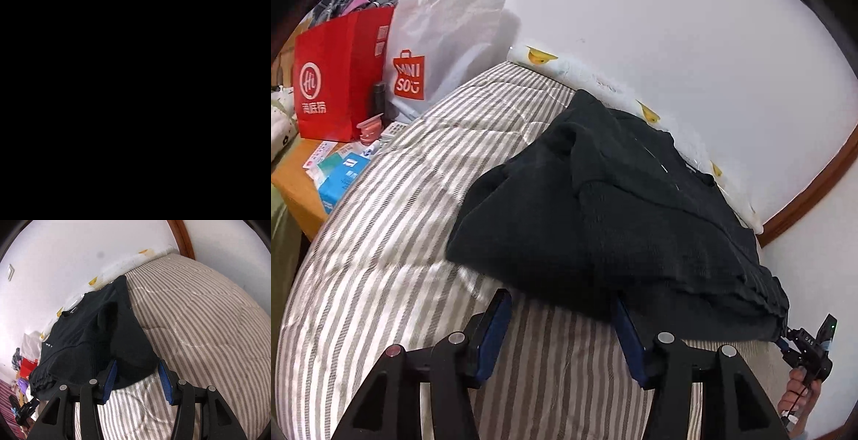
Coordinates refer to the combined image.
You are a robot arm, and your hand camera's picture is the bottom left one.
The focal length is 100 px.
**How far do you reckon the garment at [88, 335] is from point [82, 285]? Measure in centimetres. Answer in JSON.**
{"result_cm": 39.3}

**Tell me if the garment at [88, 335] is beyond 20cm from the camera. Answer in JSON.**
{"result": false}

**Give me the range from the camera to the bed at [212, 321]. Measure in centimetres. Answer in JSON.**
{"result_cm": 13.4}

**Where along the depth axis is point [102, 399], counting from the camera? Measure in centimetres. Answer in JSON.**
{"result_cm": 5.9}

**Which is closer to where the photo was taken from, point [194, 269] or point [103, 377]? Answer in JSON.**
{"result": "point [103, 377]"}

